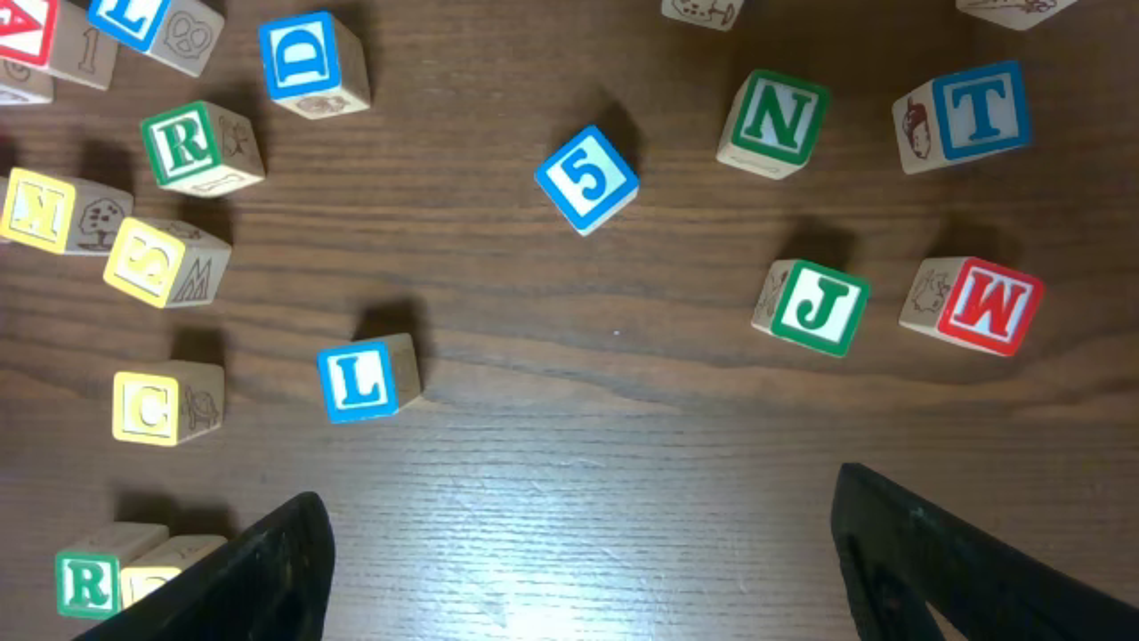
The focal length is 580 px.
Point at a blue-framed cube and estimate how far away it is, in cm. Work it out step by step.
Position in the image: (588, 178)
Edges: (563, 149), (614, 213)
Size in the image = √((614 - 563)² + (213 - 149)²) = 82 px
Real size ≈ 3.1 cm
Depth = focal length × real size / size in the image = 580 × 3.1 / 82 = 21.9 cm
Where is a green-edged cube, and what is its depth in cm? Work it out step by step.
Position in the image: (780, 104)
Edges: (757, 173), (790, 77)
Size in the image = √((790 - 757)² + (173 - 77)²) = 102 px
Real size ≈ 3.6 cm
Depth = focal length × real size / size in the image = 580 × 3.6 / 102 = 20.5 cm
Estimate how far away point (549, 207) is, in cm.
25.1
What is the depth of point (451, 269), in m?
0.26
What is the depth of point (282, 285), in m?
0.27
